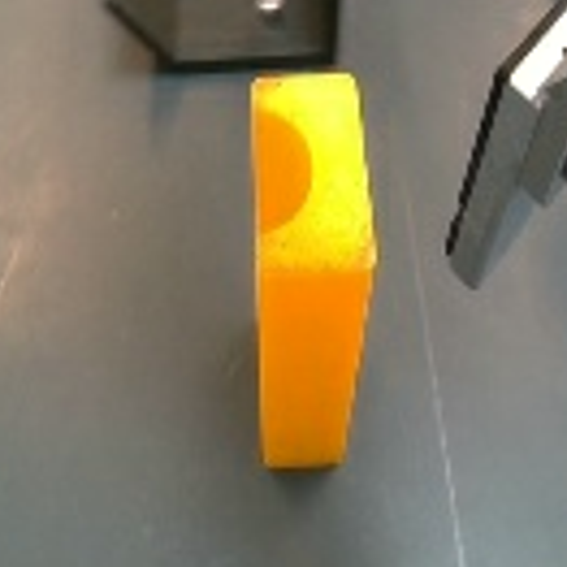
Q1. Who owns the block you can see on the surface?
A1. I can't tell who owns it from the photo.

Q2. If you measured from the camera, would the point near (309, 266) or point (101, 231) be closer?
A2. point near (309, 266)

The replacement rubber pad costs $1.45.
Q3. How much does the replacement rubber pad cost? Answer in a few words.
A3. $1.45

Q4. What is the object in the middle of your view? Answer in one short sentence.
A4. It is a yellow-orange block.

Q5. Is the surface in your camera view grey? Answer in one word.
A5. Yes

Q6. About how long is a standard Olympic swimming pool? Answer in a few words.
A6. 50 metres

